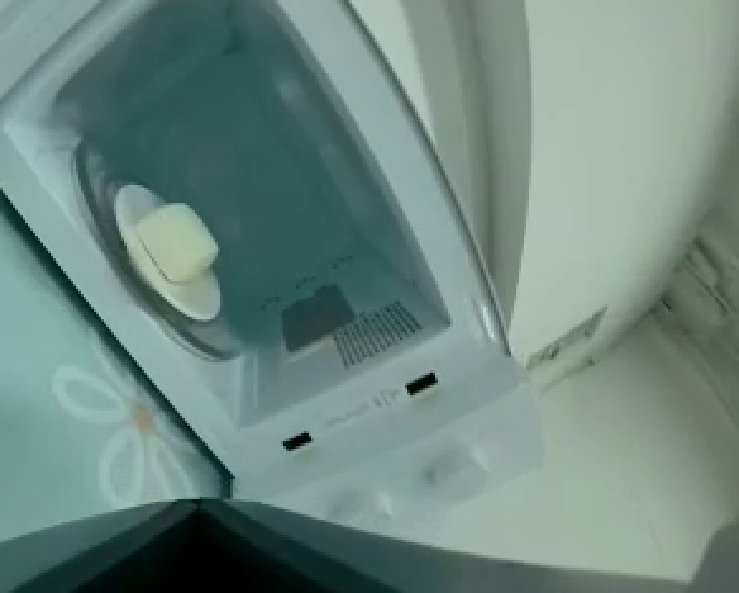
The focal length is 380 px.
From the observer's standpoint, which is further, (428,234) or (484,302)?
(484,302)

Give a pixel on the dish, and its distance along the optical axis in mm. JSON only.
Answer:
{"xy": [170, 254], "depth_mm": 246}

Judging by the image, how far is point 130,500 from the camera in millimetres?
182

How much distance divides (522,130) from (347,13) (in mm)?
850

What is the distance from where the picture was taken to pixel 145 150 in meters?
0.39

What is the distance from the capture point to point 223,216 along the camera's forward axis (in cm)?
44.4

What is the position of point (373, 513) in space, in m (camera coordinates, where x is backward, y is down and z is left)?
(-0.278, 0.162, -0.012)

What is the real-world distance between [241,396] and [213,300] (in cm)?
8.7

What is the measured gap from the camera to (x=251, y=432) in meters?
0.28

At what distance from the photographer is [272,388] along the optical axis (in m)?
0.31

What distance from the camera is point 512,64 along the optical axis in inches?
31.56

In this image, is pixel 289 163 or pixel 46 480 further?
pixel 289 163

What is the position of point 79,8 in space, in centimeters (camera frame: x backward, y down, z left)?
(-13.4, -15.9, 13.2)

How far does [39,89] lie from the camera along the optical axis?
0.512 feet

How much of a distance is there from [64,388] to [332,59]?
9.82 inches

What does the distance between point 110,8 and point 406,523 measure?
0.41m

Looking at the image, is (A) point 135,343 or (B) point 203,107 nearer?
(A) point 135,343

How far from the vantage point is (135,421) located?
0.739 feet
